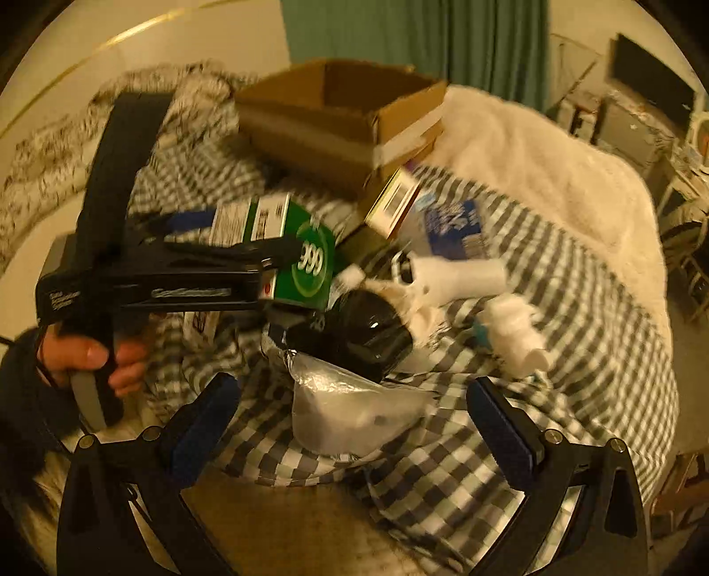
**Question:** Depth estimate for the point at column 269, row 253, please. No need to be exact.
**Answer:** 16 cm

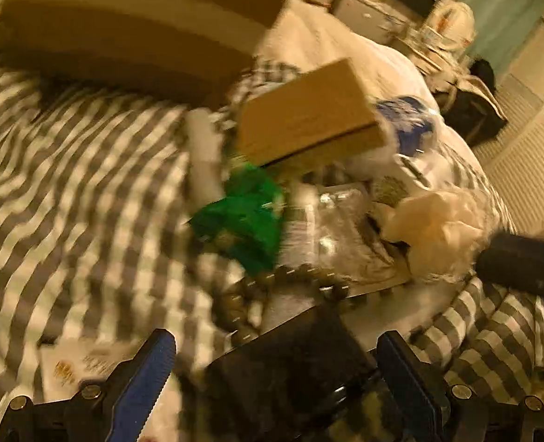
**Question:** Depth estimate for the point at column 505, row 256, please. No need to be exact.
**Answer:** 10 cm

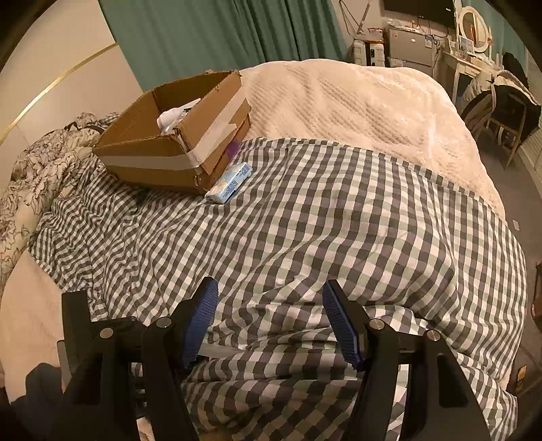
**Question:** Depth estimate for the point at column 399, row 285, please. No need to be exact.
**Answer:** 15 cm

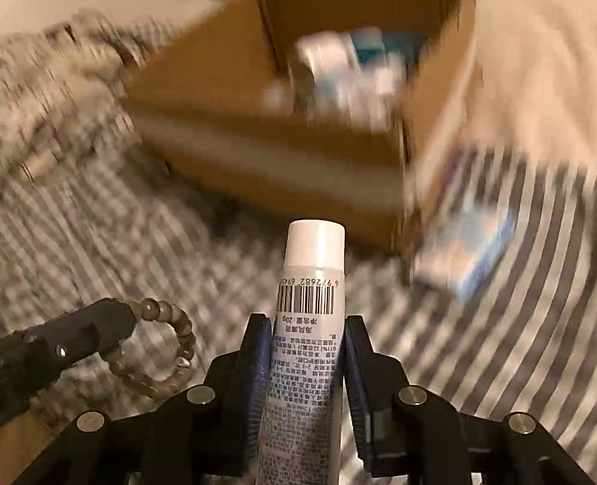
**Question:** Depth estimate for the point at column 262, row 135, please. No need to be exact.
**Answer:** 23 cm

